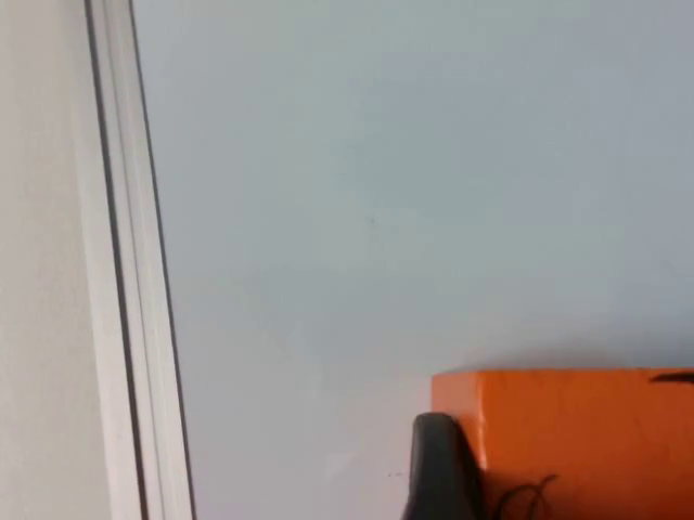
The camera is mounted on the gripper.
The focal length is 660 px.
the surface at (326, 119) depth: 169 millimeters.
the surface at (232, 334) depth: 158 millimeters.
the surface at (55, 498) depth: 154 millimeters.
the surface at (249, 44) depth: 172 millimeters.
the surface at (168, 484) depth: 151 millimeters.
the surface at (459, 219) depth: 167 millimeters.
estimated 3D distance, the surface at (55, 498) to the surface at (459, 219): 116 millimeters.
